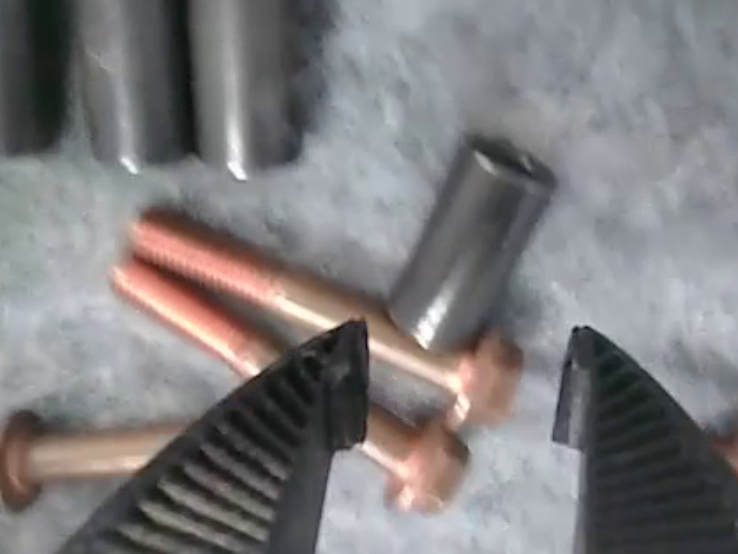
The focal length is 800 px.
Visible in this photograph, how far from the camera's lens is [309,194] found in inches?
6.08

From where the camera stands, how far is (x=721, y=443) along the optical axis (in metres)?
0.163

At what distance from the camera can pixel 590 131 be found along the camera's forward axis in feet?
0.463

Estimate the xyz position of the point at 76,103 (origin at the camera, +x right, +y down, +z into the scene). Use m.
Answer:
(-0.056, -0.034, 0.156)

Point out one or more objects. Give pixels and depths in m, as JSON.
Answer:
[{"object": "loose dark cylindrical sleeve", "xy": [470, 249], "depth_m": 0.144}]

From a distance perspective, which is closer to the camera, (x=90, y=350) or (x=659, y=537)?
(x=659, y=537)

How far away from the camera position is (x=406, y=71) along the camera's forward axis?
14.1 cm

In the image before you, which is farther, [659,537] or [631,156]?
[631,156]

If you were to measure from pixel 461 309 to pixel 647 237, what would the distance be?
3.8 centimetres

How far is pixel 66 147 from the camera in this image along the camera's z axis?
0.160 meters

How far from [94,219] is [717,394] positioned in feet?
0.429

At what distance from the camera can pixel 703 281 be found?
0.491 ft

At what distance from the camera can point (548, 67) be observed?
0.137 meters

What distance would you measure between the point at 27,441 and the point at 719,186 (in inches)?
6.13

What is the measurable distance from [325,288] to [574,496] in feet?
0.234

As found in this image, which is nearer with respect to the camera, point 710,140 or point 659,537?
point 659,537

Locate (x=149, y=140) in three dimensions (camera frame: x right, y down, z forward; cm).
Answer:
(-3.9, -2.5, 14.5)

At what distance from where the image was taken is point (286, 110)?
144mm
